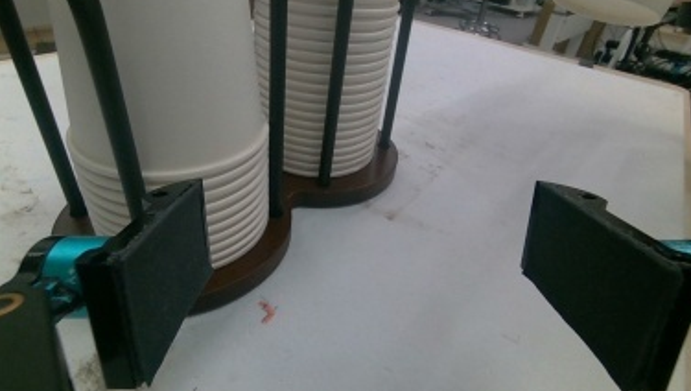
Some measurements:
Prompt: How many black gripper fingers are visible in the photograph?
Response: There are two black gripper fingers visible.

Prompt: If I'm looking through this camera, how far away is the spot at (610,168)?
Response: 315 mm.

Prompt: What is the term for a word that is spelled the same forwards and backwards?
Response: A palindrome

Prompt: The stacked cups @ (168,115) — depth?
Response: 125 mm.

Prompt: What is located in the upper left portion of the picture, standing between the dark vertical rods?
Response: Stacks of white cups

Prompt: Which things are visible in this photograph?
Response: The photograph shows two stacks of white cups in a holder with dark rods and a brown base, a white table surface with a small red mark, and two black gripper fingers.

